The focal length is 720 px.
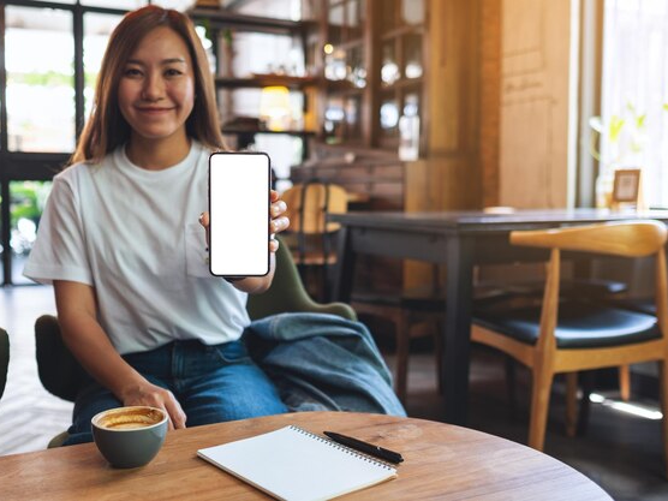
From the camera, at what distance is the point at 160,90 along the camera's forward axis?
136 centimetres

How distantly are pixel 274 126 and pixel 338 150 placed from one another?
0.90 metres

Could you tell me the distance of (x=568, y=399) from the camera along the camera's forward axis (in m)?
2.75

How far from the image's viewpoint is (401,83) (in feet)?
15.9

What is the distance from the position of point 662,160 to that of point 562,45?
815 millimetres

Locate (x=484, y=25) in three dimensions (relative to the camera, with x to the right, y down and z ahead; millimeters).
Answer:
(918, -1368, 4393)

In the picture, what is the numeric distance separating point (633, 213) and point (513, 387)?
846 mm

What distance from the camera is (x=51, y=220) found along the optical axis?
4.55 ft

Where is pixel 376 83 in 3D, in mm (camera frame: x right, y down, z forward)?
(305, -1197, 5158)

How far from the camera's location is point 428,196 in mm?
4443

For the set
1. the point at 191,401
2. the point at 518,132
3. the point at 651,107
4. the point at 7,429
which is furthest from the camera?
the point at 518,132

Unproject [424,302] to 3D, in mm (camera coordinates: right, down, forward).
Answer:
(350, 199, 2779)

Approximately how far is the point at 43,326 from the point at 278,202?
0.65 meters

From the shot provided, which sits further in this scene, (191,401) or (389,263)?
(389,263)

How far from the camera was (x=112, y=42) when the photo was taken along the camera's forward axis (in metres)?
1.38

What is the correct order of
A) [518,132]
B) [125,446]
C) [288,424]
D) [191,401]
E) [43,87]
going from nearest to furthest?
[125,446] < [288,424] < [191,401] < [518,132] < [43,87]

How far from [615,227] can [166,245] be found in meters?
1.29

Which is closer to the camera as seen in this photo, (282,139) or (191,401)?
(191,401)

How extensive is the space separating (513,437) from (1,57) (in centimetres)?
600

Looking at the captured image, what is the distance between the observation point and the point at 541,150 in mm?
3906

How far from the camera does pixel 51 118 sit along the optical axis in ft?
22.7

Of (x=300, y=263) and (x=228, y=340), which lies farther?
(x=300, y=263)

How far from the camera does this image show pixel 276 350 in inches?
58.8
